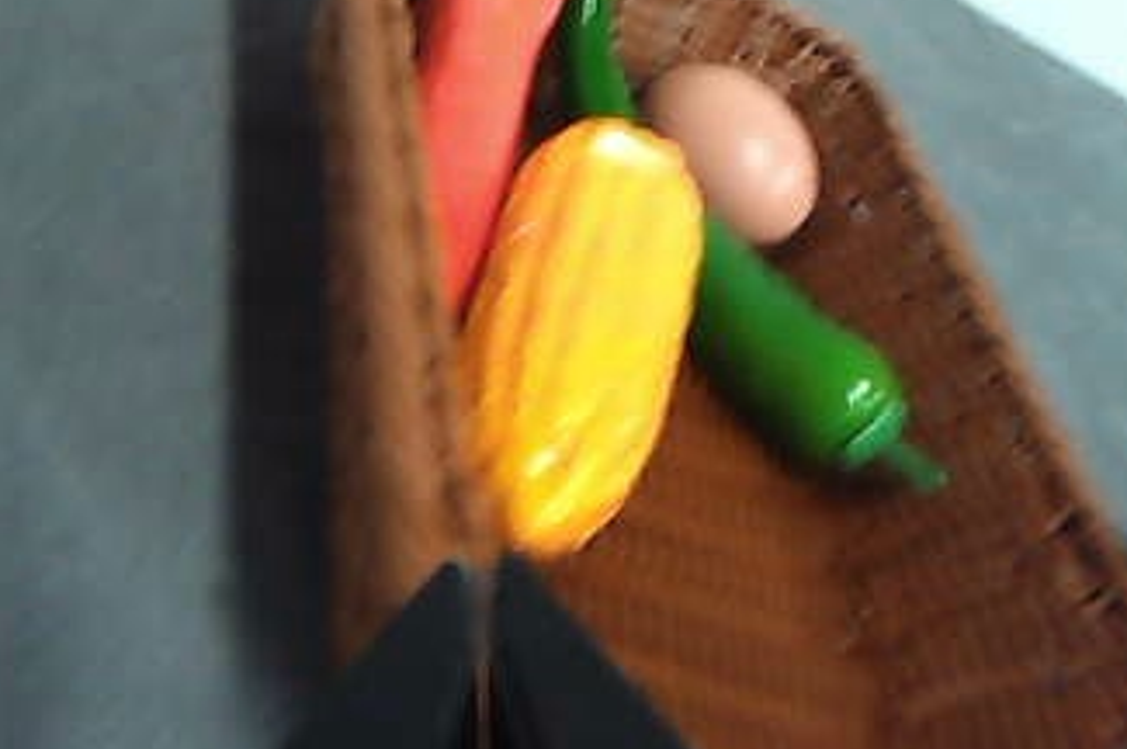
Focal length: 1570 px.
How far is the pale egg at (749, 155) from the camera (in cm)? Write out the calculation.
Real size ≈ 5.7 cm
Endpoints: (687, 67), (799, 225)
Apparent size = √((799 - 687)² + (225 - 67)²) = 194 px
Distance = focal length · real size / apparent size = 1570 · 5.7 / 194 = 46.1 cm
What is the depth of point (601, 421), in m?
0.292
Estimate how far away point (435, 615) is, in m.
0.109
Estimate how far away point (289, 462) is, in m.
0.318
